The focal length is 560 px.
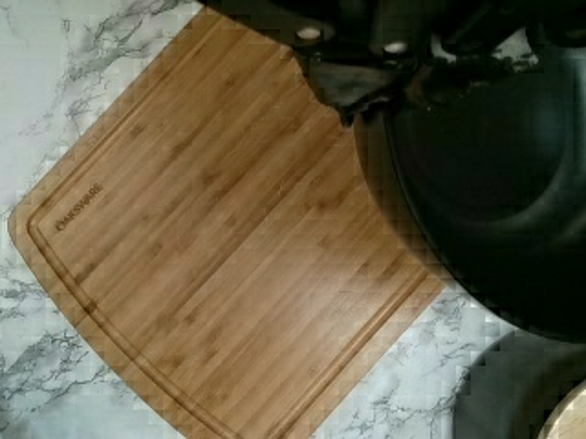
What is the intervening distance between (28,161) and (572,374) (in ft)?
1.438

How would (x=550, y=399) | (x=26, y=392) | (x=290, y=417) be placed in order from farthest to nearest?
1. (x=26, y=392)
2. (x=290, y=417)
3. (x=550, y=399)

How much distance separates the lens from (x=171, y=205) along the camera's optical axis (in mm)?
452

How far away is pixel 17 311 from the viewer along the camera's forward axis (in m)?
0.469

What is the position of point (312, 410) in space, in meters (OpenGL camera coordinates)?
(0.014, -0.144, -0.430)

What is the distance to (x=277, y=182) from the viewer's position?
1.480 feet

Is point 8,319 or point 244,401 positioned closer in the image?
point 244,401

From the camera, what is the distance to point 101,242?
0.452 m

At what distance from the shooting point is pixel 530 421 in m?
0.316

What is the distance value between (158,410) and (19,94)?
0.984 ft

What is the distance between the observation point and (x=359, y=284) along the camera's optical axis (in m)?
0.441

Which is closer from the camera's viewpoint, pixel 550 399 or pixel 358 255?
pixel 550 399

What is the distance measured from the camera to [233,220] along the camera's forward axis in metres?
0.449

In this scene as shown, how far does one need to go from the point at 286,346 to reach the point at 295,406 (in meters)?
0.045

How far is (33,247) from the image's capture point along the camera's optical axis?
453 millimetres

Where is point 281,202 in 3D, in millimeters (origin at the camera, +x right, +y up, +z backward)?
(-10, 14, -449)

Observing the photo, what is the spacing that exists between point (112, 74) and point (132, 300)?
19.9 centimetres

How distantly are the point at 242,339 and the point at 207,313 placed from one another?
0.111ft

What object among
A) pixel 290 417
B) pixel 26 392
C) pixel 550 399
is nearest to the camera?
pixel 550 399

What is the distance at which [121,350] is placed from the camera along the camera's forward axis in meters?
0.441

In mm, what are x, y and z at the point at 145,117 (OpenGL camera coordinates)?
(-122, 84, -462)

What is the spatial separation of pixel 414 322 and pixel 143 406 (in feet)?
0.743

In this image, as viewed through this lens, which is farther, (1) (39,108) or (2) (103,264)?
(1) (39,108)
